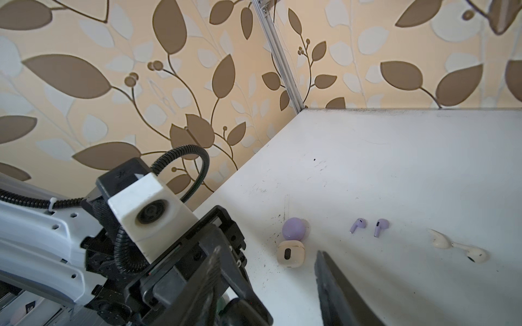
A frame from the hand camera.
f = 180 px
end effector advance needed to reach the cream case @ <291, 253>: 17 cm
end effector advance needed to reach the lilac case @ <294, 228>: 21 cm
the cream case @ <291, 253> sideways correction: 5 cm to the right
L/R offset from the jaws to the lilac case @ <294, 228>: 6 cm to the right
